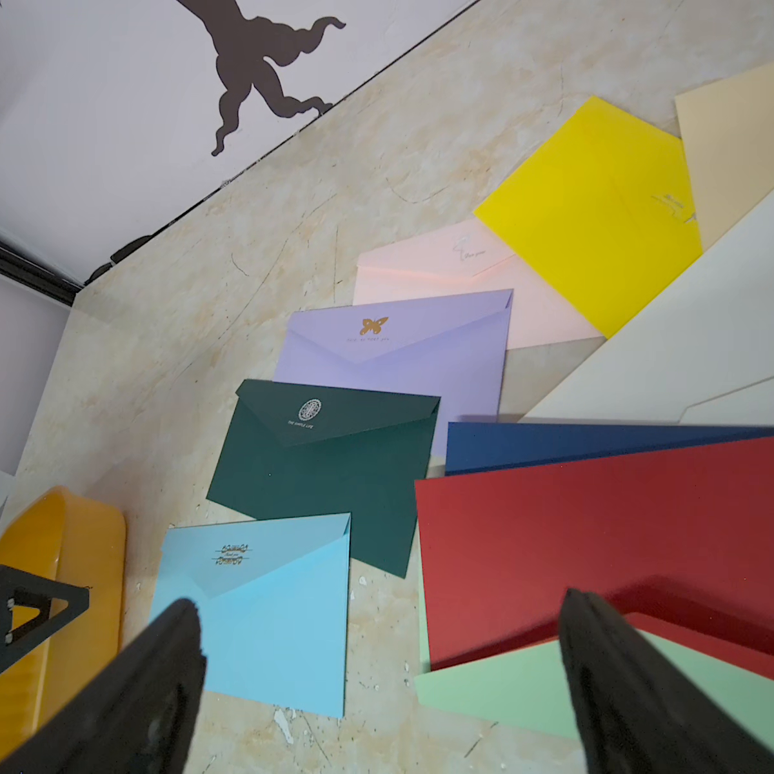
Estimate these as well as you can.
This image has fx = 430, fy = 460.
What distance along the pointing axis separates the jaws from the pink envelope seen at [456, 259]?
roughly 28.1 cm
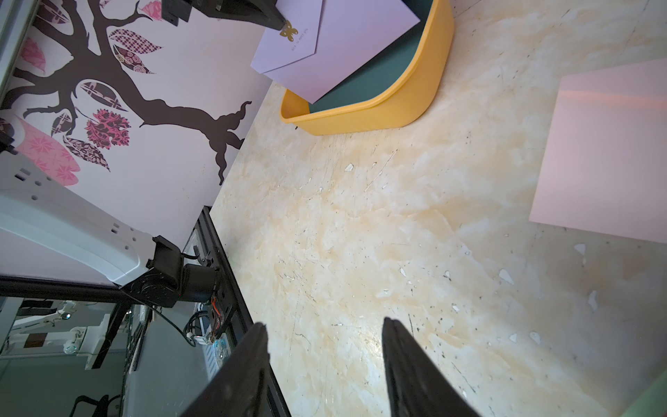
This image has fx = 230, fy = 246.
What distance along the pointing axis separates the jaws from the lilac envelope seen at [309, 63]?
roughly 29.4 cm
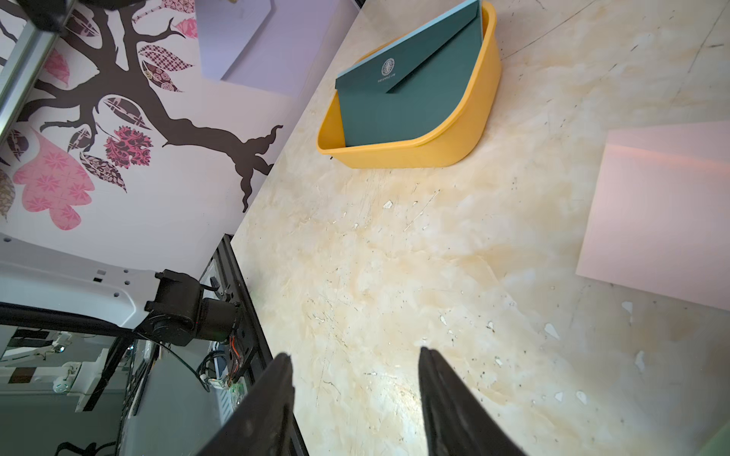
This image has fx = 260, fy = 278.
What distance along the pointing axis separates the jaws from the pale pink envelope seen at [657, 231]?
roughly 7.9 cm
